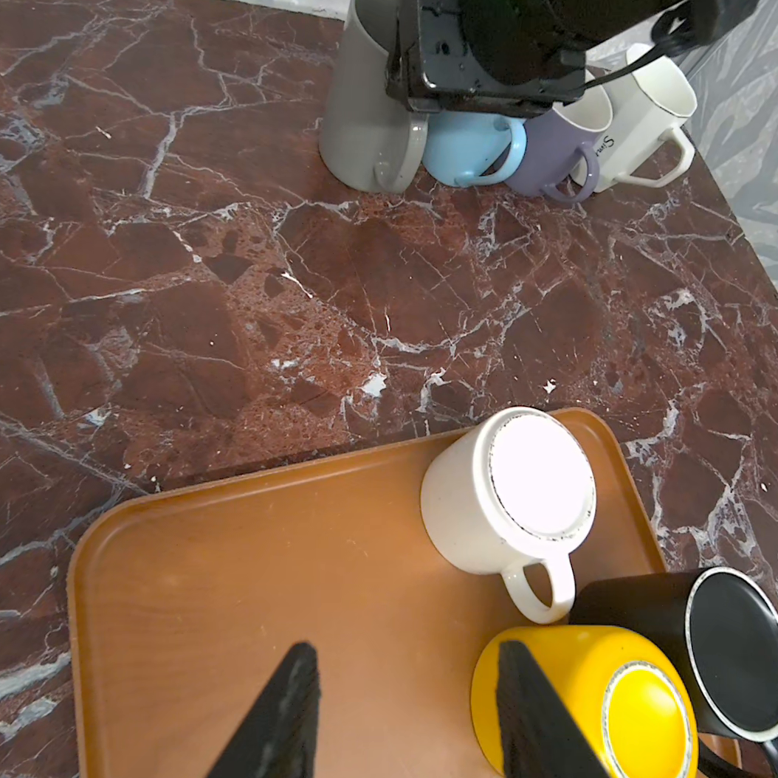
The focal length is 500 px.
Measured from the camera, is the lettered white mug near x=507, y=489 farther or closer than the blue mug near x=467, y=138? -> closer
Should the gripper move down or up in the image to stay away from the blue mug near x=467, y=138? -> down
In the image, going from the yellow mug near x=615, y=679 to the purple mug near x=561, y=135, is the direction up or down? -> up
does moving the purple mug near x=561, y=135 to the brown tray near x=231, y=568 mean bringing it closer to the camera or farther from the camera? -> closer
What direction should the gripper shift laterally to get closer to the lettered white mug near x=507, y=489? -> right
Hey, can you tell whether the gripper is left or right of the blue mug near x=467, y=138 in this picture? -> left
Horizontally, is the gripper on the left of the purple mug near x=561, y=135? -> yes
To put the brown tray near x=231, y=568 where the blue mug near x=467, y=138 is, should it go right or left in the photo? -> right
